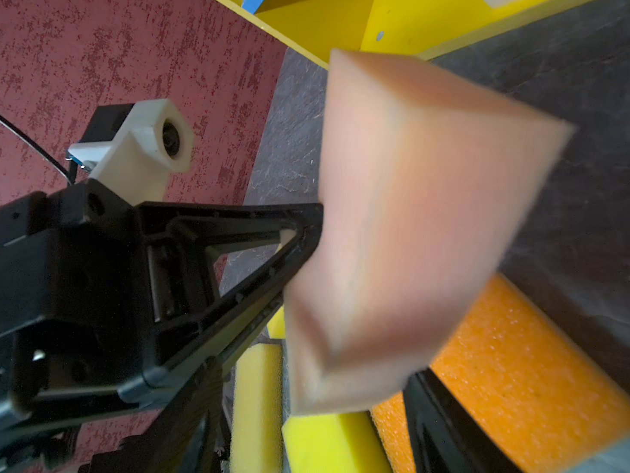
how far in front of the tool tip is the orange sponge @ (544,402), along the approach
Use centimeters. 1
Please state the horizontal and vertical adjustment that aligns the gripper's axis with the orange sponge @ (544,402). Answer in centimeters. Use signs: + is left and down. [-10, 3]
